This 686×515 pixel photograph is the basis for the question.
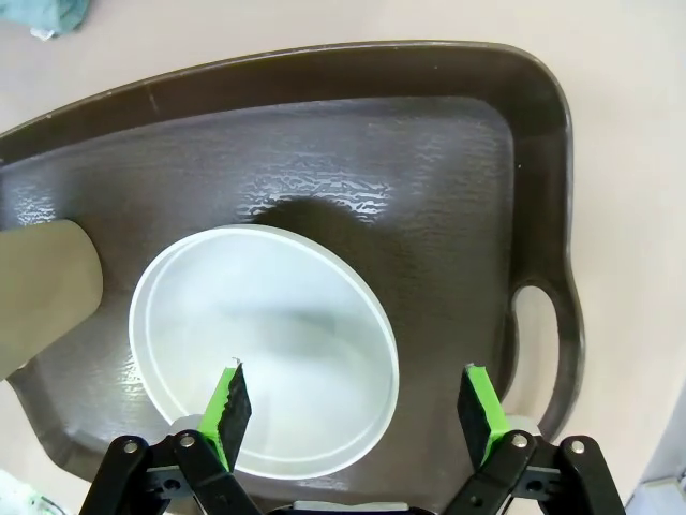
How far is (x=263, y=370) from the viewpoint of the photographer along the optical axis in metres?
0.189

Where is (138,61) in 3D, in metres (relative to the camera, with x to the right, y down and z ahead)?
(-0.111, -0.110, 0.171)

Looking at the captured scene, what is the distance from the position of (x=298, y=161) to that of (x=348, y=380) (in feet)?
0.336

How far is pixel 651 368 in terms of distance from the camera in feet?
0.580

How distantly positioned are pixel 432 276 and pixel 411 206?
3.4cm

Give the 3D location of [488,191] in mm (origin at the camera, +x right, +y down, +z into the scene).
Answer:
(65, -33, 165)

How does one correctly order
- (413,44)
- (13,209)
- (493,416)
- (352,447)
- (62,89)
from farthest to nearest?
(13,209) > (62,89) > (352,447) > (413,44) > (493,416)

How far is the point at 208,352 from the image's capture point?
183 millimetres

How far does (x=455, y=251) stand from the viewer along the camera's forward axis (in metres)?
0.175

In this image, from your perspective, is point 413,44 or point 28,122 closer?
point 413,44

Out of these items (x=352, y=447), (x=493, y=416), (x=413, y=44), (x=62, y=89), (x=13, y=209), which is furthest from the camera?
(x=13, y=209)

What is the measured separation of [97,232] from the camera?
0.664ft

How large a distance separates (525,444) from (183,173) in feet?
0.615

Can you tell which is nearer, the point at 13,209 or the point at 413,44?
the point at 413,44

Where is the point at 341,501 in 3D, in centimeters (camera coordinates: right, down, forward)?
(-0.2, 16.3, 23.5)

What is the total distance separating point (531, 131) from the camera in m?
0.146

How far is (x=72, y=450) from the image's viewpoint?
0.270m

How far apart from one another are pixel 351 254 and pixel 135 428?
0.695 ft

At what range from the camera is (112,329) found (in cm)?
22.1

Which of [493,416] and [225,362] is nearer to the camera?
[493,416]

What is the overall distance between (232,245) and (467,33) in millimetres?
140

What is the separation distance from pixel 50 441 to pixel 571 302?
0.415 m

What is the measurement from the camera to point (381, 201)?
17.3 centimetres
